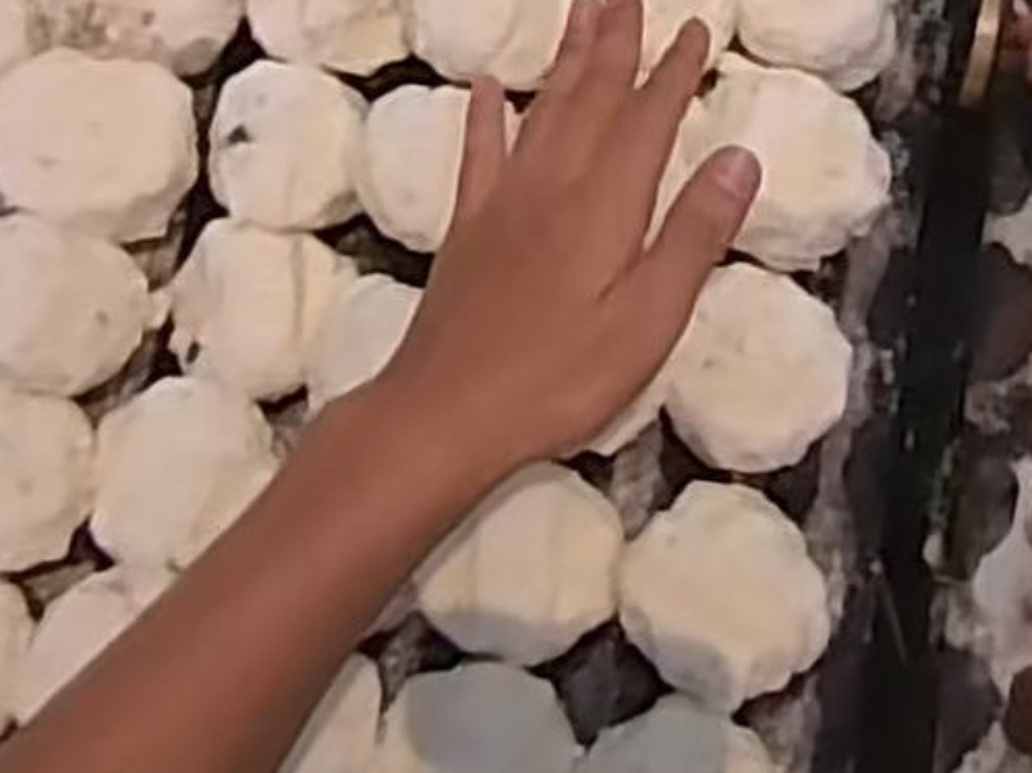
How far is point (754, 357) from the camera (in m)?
0.591
